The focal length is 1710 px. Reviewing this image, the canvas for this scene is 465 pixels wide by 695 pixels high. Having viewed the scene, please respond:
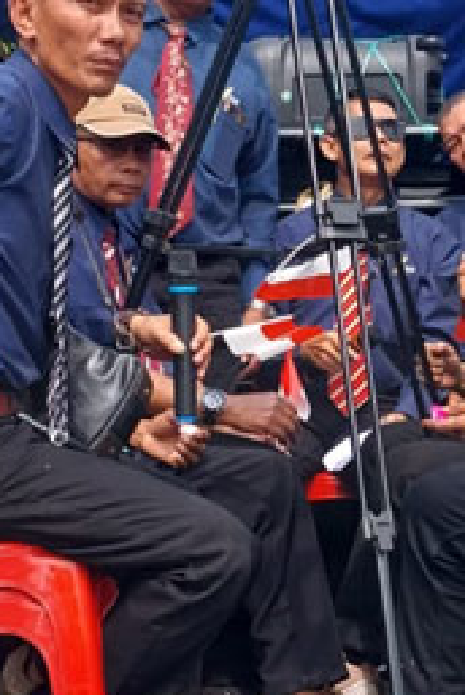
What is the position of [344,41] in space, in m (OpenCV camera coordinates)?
(0.24, -0.65, 3.61)

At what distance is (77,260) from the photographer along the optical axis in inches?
131

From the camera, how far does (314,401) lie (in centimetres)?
416

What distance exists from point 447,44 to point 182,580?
11.7ft

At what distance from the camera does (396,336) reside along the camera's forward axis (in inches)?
170

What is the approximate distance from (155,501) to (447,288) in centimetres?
180

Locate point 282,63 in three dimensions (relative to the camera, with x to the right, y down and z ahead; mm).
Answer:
(166, -942, 5647)

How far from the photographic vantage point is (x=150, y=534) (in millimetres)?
2849

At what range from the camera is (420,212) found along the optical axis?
488cm

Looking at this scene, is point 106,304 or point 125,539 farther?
point 106,304

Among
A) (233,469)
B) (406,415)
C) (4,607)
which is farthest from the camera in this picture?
(406,415)

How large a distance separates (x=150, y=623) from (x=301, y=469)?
3.35 feet

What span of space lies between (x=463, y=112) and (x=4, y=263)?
2.13 metres

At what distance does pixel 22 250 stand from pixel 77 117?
474 millimetres

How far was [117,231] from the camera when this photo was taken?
3590 millimetres

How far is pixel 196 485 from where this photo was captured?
10.8 ft

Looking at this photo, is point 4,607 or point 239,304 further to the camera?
point 239,304

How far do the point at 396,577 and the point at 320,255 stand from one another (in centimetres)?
73

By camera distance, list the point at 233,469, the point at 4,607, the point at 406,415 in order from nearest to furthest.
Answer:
1. the point at 4,607
2. the point at 233,469
3. the point at 406,415

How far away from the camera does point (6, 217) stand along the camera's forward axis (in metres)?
2.93

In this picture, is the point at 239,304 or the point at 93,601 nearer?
the point at 93,601

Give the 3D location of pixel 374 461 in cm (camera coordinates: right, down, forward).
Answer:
(30, 24, 366)

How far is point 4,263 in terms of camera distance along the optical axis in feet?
9.58
